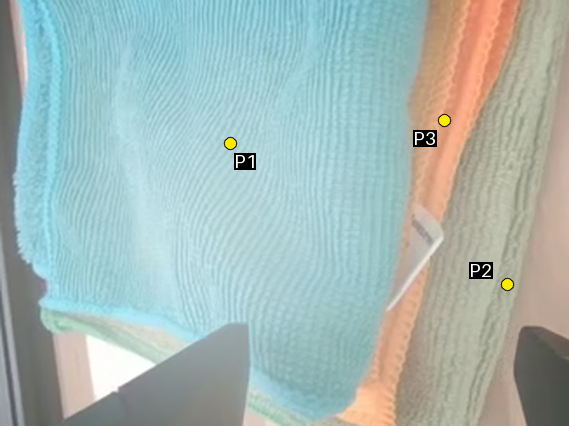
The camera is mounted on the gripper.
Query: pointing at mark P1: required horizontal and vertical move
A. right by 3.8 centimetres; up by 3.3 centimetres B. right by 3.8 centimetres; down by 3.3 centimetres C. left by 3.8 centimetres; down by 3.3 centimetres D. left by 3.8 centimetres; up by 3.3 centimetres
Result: D
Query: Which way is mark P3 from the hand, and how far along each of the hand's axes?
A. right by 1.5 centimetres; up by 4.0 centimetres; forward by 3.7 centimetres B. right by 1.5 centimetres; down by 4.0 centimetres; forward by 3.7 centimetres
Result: A
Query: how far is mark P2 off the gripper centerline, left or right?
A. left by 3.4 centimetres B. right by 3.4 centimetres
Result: B
